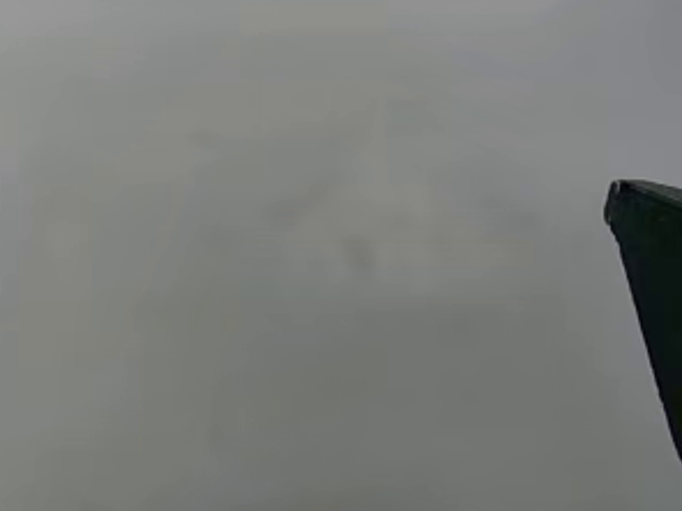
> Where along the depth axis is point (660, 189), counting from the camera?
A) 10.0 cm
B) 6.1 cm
A)
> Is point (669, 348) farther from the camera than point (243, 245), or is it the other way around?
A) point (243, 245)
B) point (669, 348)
A)
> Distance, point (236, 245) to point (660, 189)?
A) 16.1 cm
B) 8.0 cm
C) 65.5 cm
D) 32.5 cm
B)
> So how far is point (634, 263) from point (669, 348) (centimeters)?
1.2 cm
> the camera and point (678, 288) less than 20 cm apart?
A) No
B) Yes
B)
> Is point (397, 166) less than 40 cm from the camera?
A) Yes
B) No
A)
